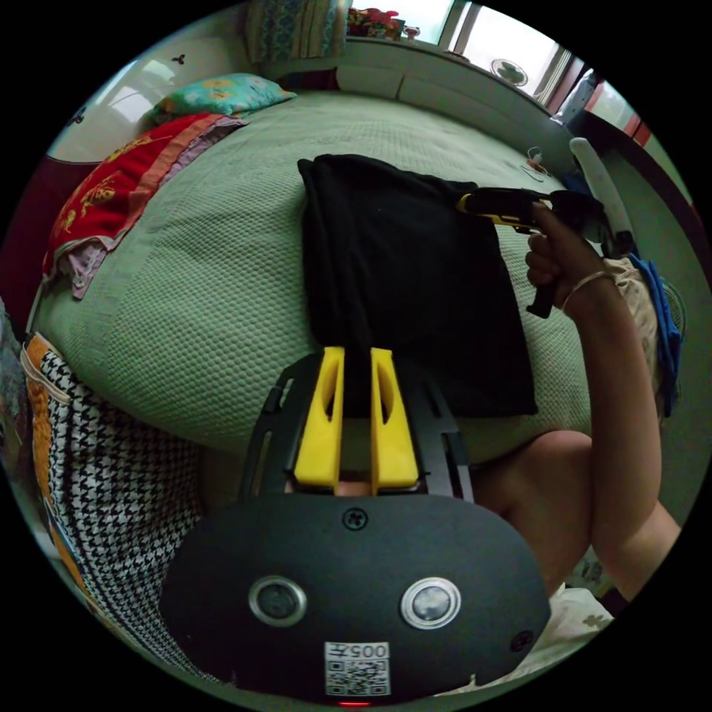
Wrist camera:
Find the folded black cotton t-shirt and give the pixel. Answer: (415, 282)
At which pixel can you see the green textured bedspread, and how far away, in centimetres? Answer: (200, 297), 22 cm
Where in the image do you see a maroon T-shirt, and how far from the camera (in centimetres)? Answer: no maroon T-shirt in view
